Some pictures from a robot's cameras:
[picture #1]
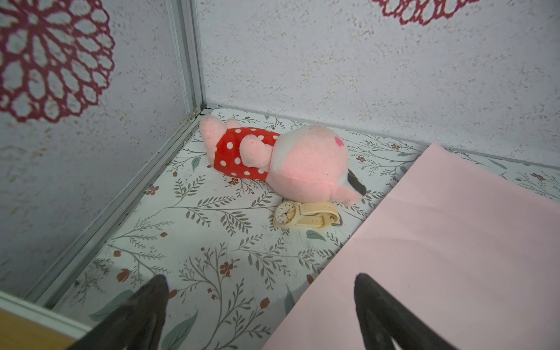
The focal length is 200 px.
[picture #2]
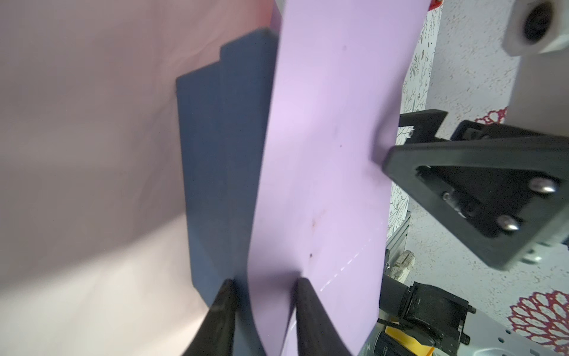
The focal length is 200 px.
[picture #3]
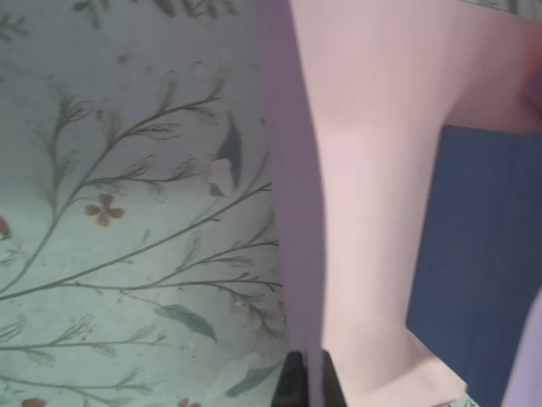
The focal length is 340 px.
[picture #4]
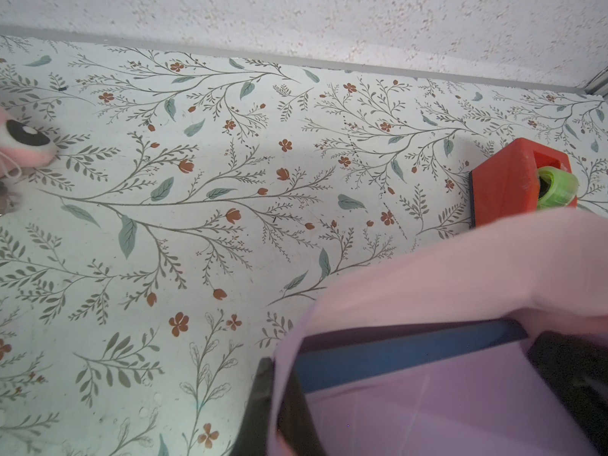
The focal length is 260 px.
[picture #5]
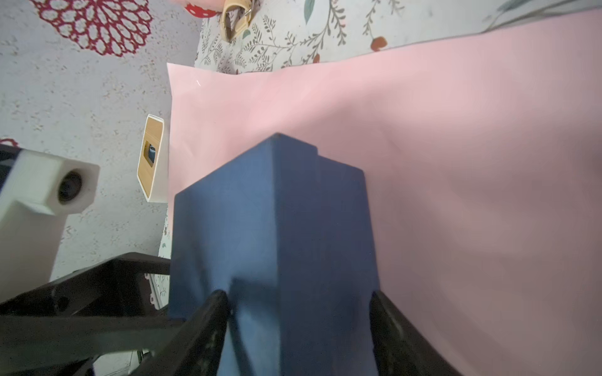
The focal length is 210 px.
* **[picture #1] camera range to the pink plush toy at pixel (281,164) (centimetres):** 20
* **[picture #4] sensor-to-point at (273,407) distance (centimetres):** 7
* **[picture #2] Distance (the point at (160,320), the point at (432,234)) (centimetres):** 75
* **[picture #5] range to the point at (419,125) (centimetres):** 12
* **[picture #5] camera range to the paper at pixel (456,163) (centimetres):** 10
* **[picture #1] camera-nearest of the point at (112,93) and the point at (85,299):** point at (85,299)
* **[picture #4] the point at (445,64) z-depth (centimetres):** 47
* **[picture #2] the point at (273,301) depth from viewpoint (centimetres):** 8
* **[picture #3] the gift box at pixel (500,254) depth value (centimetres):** 15
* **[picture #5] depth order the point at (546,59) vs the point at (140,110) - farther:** point at (140,110)
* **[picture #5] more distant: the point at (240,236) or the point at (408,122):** point at (408,122)
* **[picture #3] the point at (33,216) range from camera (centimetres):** 14
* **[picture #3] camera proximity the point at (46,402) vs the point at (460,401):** point at (46,402)
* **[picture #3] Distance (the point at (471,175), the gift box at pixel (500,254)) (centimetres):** 4
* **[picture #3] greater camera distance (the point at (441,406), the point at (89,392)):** point at (441,406)
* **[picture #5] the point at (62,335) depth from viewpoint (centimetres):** 8
